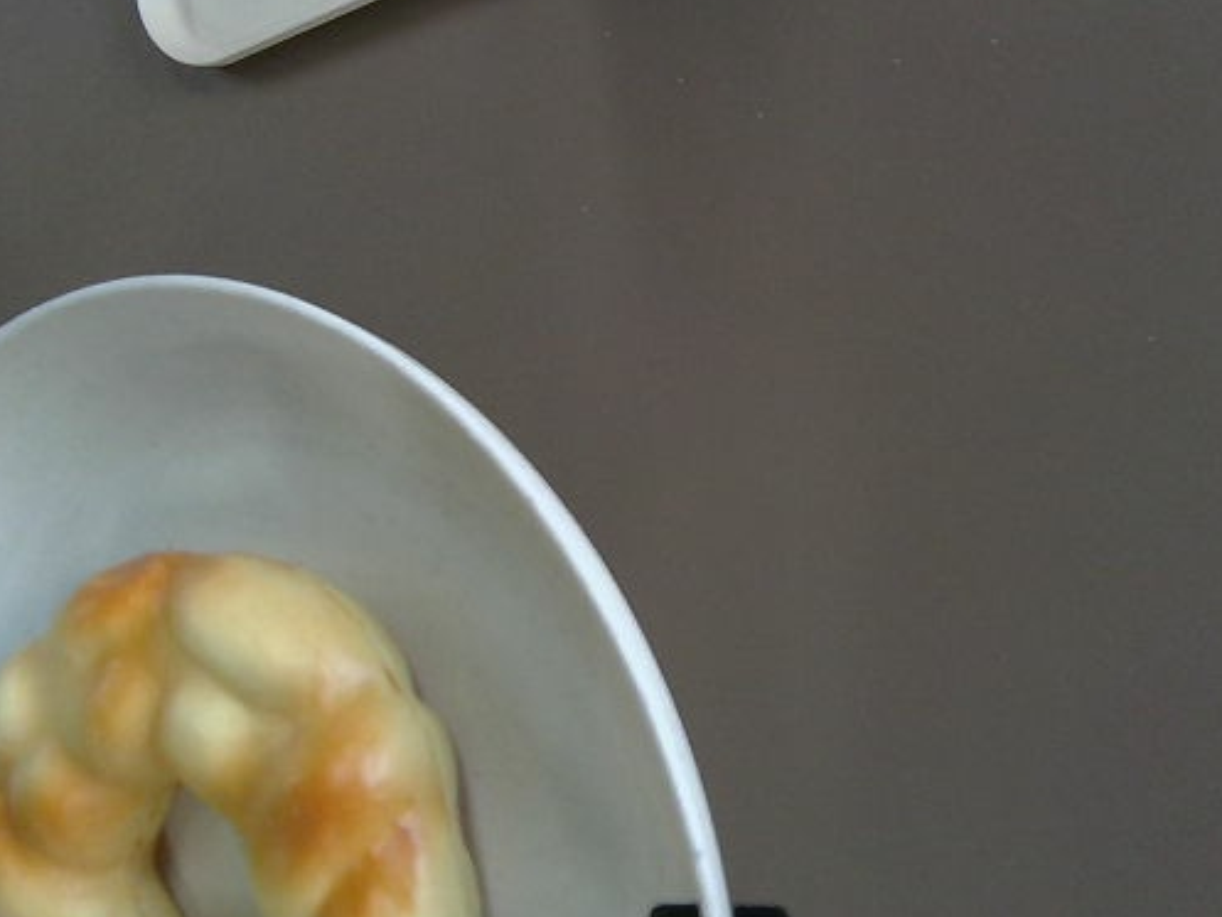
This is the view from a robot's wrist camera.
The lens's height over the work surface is 32.6 cm.
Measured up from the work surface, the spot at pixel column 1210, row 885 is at 0.0 cm.
